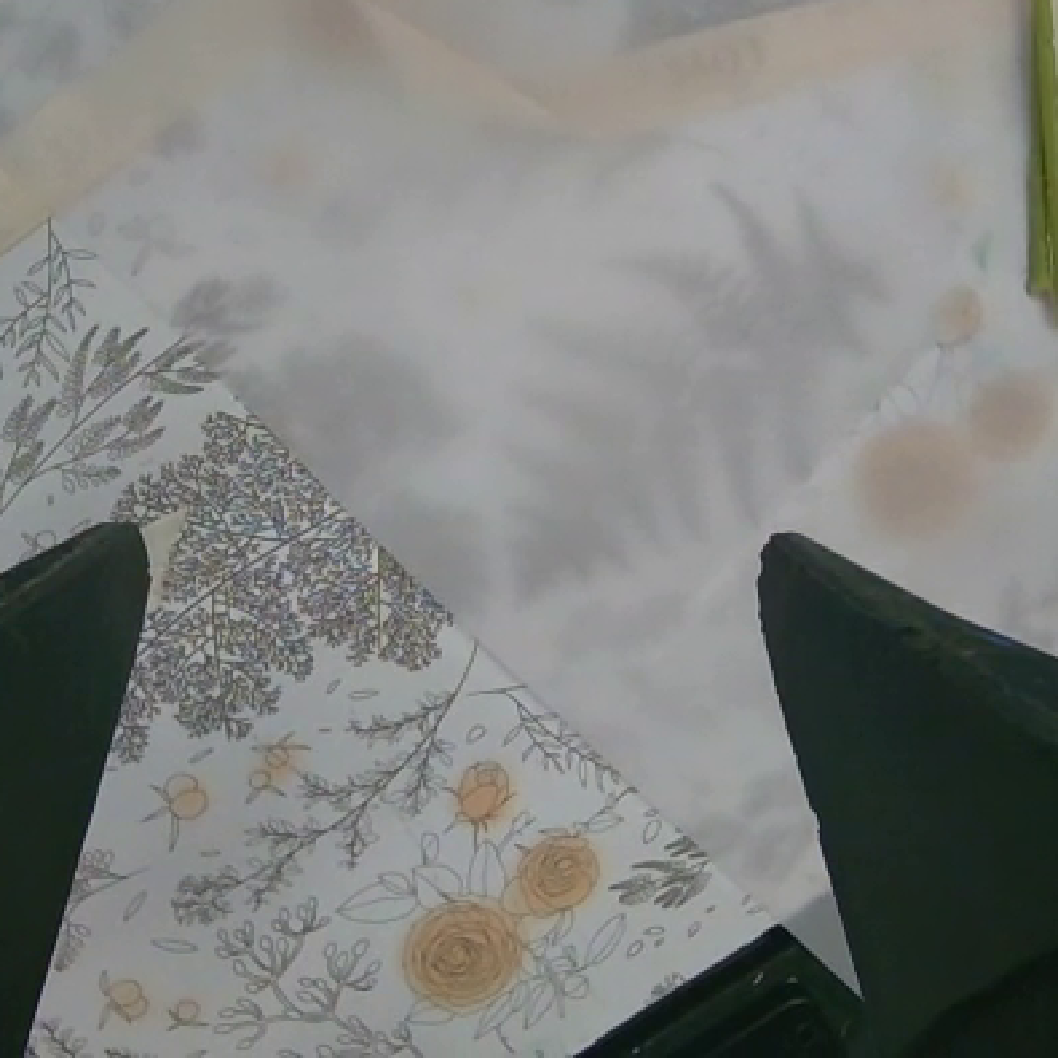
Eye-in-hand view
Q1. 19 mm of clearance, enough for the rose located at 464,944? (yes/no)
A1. no

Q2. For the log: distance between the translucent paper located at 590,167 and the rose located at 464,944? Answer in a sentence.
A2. The translucent paper located at 590,167 and the rose located at 464,944 sit about 254 mm from each other.

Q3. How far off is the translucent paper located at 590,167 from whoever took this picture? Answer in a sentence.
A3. The translucent paper located at 590,167 appears at a camera distance of 320 mm.

